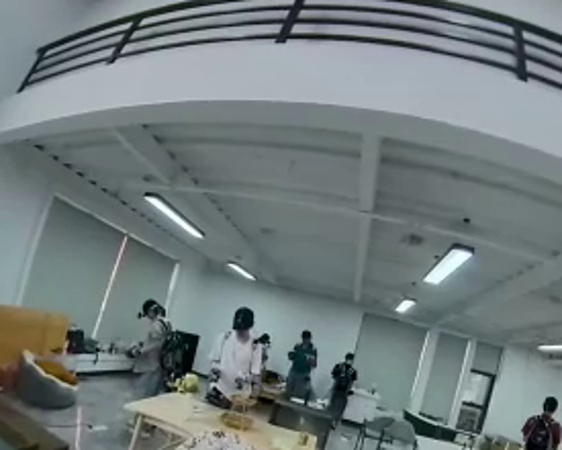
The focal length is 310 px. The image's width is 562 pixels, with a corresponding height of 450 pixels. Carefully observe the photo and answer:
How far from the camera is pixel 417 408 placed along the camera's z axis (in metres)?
4.223

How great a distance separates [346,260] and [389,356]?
1874 mm

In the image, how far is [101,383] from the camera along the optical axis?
3922 millimetres

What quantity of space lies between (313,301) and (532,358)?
4.189 m

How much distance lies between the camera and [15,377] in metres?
2.677

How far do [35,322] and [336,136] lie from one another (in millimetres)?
4065

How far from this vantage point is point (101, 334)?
4.588m

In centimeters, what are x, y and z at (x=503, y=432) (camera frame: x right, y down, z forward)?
(406.0, 335.5, 385.5)

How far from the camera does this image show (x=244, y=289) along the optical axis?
5197 mm

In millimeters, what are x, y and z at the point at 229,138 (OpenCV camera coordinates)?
(-393, -688, 2512)

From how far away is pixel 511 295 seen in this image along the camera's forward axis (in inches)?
121.14

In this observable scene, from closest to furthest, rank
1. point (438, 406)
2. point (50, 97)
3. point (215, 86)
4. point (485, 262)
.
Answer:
point (215, 86)
point (50, 97)
point (485, 262)
point (438, 406)

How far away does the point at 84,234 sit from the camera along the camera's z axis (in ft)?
14.008

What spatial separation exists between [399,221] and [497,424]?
15.319 feet

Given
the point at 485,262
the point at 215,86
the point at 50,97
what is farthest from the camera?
the point at 485,262

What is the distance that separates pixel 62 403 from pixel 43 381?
0.344 m

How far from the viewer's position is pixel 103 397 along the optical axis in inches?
131.93

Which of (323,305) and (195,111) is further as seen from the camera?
(323,305)

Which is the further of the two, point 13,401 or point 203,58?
point 13,401

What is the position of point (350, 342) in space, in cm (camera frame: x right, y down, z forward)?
(113.7, 184.4, 463.0)

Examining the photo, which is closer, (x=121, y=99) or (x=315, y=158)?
(x=121, y=99)

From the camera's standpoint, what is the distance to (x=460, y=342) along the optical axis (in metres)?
4.554

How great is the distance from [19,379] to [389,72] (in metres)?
4.387
